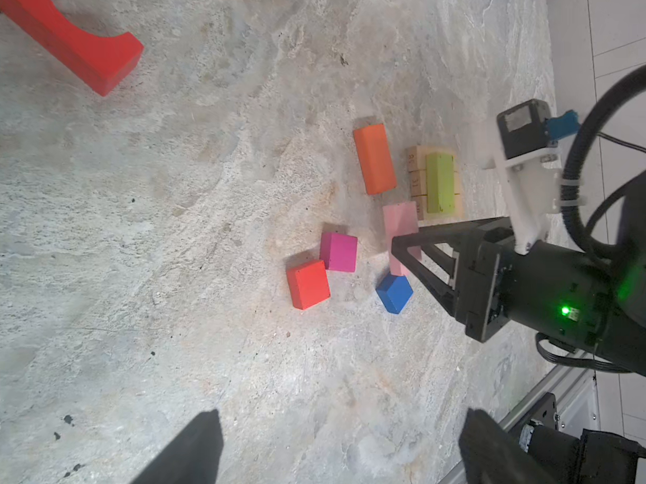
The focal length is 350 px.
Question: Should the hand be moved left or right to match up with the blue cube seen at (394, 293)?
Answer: Right.

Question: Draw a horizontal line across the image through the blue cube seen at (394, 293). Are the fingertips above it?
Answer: No.

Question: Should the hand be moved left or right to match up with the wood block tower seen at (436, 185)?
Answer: Right.

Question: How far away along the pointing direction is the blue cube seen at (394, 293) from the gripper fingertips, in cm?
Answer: Around 21.9cm.

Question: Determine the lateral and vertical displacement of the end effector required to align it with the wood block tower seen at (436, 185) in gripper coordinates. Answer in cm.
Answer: 10.5cm right and 4.4cm down.

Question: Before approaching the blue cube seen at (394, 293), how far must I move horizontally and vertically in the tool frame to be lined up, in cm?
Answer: 5.5cm right and 12.2cm down.

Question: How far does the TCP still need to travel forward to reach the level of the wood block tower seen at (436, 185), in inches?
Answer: Around 11.4in.

